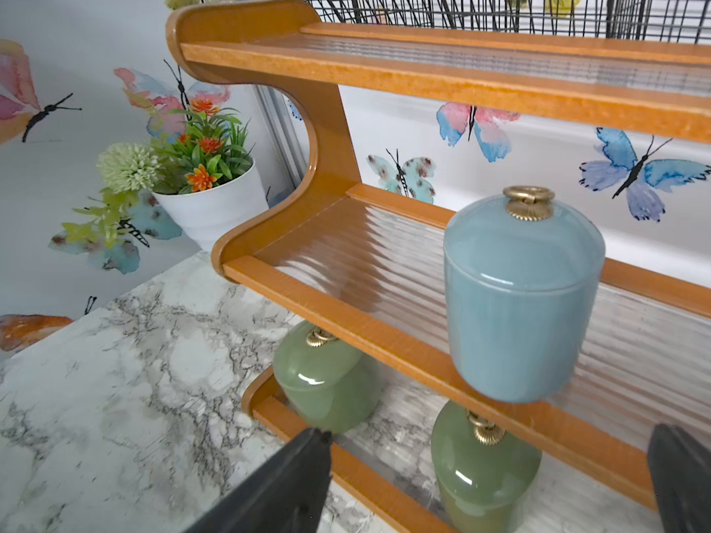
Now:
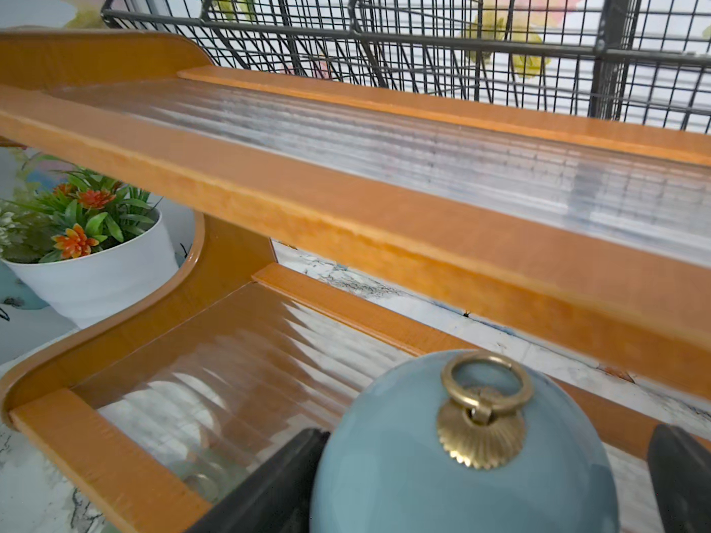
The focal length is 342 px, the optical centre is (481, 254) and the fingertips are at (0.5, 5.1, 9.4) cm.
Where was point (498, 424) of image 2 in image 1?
[538, 204]
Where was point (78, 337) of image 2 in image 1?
[252, 221]
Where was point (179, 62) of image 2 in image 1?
[301, 20]
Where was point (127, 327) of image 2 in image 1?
[276, 218]
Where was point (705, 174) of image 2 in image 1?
[675, 66]
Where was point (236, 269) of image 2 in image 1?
[337, 185]
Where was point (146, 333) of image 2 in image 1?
[286, 225]
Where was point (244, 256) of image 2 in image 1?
[341, 175]
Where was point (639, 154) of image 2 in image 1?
[635, 59]
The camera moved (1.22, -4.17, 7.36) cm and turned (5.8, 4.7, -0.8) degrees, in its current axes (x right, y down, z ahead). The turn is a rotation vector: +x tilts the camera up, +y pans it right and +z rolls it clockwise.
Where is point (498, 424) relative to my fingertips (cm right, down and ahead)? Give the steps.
Same point in image 1: (538, 204)
Lens distortion: small, but non-square pixels can throw off triangulation
Depth by eye ≈ 7.5 cm
Right of the camera ≈ 0.4 cm
Down from the camera ≈ 3.5 cm
Offset = (right, down, depth) - fingertips = (0.4, 3.5, 7.5) - (0.5, 5.1, 9.4) = (-0.1, -1.6, -1.9) cm
Between the fingers? no
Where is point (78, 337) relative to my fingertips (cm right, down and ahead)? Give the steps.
Same point in image 1: (252, 221)
Lens distortion: small
With the camera's turn undone = (252, 221) rotated by (-5.8, -4.7, 0.8) degrees = (211, 251)
Parallax in x = 211 - 78 = 133 px
Pixels from centre = 211 - 481 = -270 px
Depth = (focal length * move right - pixels from centre * move ahead) / parallax = (342 * 1.22 - (-270) * 7.36) / 133 = (417.24 - (-1987.2)) / 133 = 2404.44 / 133 = 18.1 cm
Right of the camera ≈ -21.4 cm
Down from the camera ≈ 4.1 cm
Offset = (right, down, depth) - fingertips = (-21.4, 4.1, 18.1) - (0.5, 5.1, 9.4) = (-21.9, -1.0, 8.7) cm
Between the fingers? no
